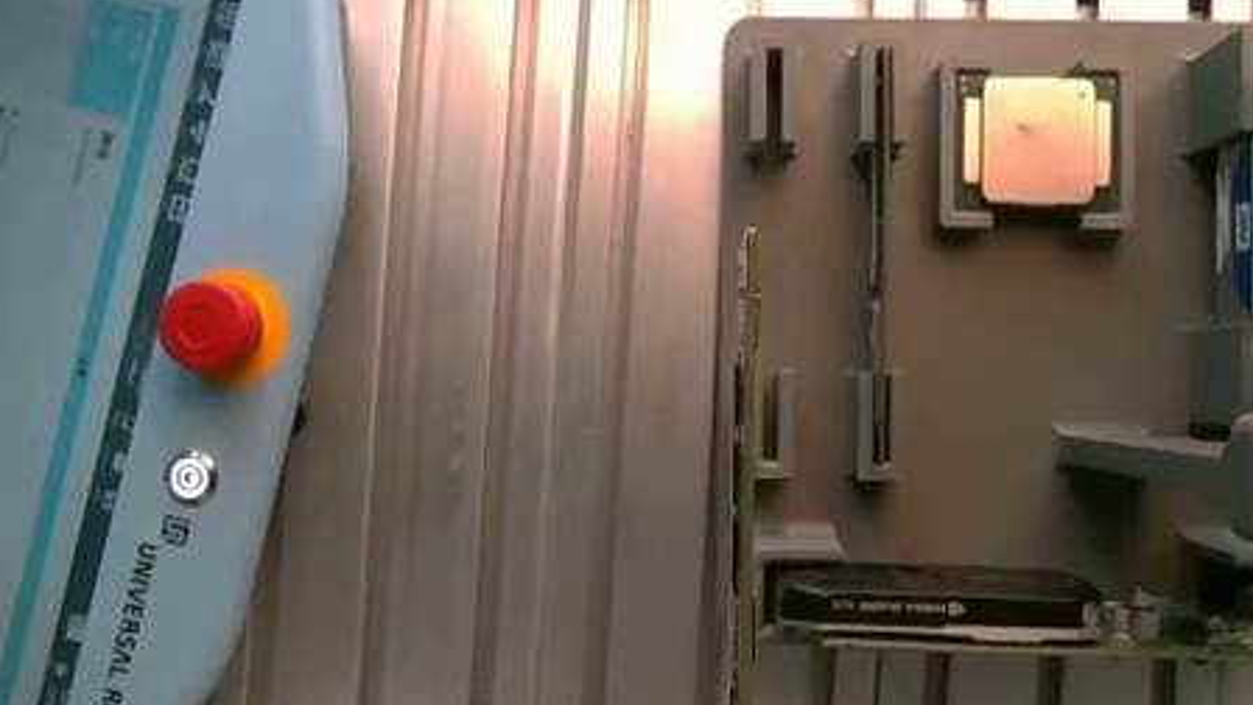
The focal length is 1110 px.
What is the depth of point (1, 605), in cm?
36.3
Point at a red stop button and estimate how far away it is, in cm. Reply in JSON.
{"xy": [211, 323], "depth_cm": 33.3}
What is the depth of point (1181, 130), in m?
0.380
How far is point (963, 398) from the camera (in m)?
0.378
